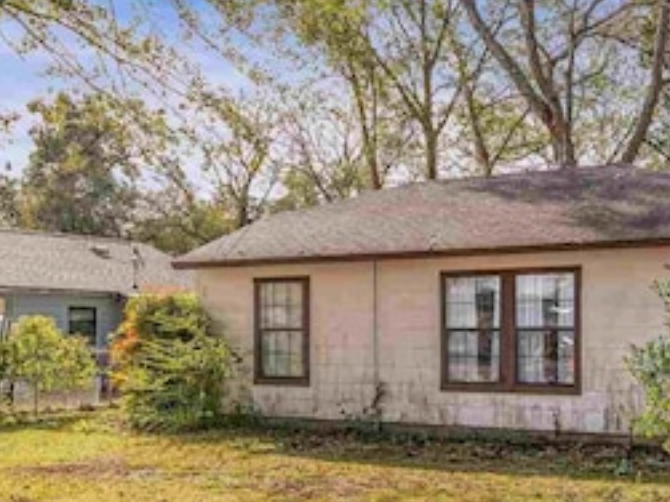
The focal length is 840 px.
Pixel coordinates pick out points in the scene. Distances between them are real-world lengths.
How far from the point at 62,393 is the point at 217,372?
6.05 m

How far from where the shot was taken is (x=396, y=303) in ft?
37.3

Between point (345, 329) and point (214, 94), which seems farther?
point (345, 329)

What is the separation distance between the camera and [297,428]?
1218cm

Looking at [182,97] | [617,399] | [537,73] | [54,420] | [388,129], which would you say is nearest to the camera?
[182,97]

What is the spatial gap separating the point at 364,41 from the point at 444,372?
10.5m

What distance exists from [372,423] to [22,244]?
15420 millimetres

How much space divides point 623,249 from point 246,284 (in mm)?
5868

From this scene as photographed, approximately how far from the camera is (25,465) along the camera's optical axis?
10.2 meters

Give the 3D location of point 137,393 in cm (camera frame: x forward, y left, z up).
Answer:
(1306, 283, -217)

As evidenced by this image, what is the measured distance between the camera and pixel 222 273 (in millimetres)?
13283

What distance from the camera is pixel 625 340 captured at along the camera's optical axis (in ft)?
30.8

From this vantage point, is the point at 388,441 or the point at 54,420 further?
the point at 54,420

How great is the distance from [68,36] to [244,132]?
163 cm

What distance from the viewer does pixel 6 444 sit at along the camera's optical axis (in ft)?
39.6

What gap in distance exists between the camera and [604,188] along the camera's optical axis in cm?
1122

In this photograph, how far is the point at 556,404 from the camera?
9.88 meters

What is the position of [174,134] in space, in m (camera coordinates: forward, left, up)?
(7.67, 1.30, 0.96)

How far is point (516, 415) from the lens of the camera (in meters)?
10.2

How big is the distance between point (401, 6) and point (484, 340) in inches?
475

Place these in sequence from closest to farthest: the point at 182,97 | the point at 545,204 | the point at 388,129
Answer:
1. the point at 182,97
2. the point at 545,204
3. the point at 388,129

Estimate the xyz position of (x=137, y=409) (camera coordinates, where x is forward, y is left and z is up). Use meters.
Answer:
(12.93, 2.81, -2.38)

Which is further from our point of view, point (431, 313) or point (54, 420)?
point (54, 420)
